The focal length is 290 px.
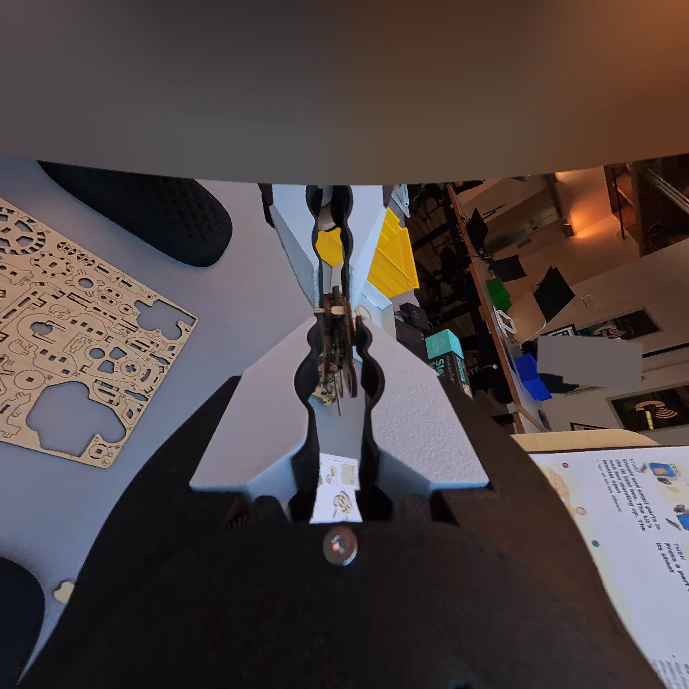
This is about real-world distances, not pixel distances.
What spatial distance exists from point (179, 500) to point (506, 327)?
7.673 ft

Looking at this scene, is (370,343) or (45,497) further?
(45,497)

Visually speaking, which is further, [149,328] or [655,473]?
[655,473]

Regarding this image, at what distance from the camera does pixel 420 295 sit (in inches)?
115.00

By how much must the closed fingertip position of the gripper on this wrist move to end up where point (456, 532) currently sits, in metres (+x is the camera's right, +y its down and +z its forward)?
(0.022, 0.047, -0.101)

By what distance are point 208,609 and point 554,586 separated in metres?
0.056

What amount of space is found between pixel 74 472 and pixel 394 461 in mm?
262

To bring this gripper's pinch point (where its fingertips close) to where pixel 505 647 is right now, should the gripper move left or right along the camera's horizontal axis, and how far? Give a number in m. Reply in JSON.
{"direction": "right", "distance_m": 0.024}

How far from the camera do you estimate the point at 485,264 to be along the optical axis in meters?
2.595

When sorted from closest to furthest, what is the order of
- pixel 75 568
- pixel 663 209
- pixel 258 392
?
pixel 258 392 → pixel 75 568 → pixel 663 209

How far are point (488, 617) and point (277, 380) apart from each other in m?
0.072

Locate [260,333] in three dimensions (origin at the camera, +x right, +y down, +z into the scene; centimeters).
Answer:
(-11.3, -1.4, 39.0)

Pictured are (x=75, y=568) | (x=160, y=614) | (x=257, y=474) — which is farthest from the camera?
(x=75, y=568)

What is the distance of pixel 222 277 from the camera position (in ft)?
1.240

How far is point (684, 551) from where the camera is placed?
0.304 meters

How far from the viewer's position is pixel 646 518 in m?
0.329

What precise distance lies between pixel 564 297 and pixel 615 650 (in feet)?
6.959

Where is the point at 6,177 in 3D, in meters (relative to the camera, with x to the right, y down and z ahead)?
(-0.289, -0.143, 0.248)

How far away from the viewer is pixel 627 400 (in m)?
3.595

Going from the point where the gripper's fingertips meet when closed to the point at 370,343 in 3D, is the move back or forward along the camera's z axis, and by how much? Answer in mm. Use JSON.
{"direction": "back", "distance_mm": 41}

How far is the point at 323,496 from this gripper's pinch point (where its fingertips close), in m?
0.295

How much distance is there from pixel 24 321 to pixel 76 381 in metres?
0.057

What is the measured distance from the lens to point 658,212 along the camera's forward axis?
488.5 centimetres

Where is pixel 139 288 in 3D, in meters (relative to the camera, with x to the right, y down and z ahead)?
(-0.208, -0.057, 0.294)

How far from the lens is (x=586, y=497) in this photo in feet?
1.178

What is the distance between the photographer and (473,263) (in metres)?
2.177
